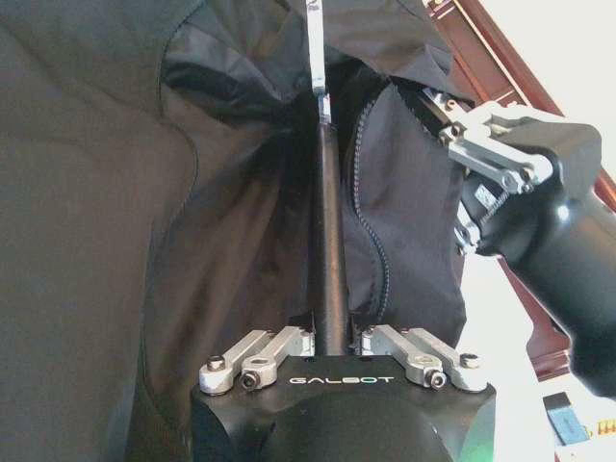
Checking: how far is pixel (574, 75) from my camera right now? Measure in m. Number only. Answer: 1.664
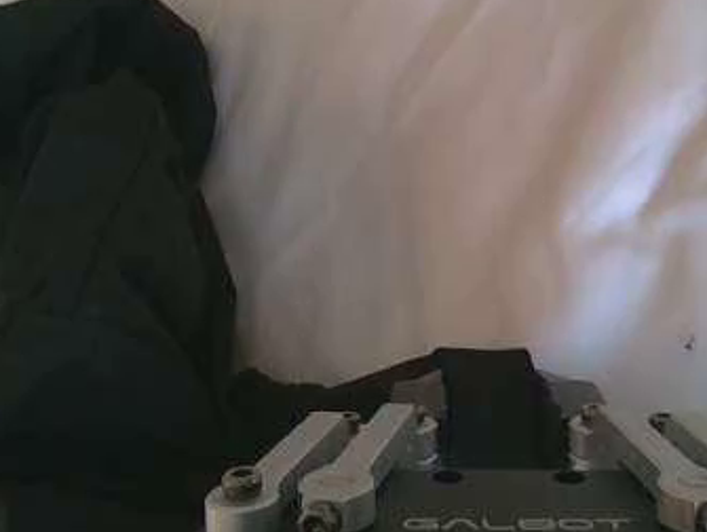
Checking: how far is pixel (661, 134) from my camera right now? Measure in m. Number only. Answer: 0.249
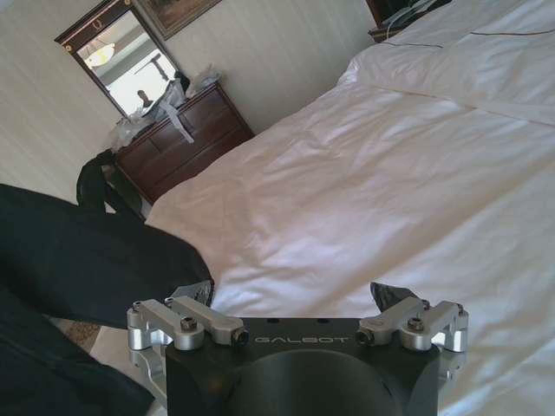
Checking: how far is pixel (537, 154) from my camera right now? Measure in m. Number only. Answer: 0.482
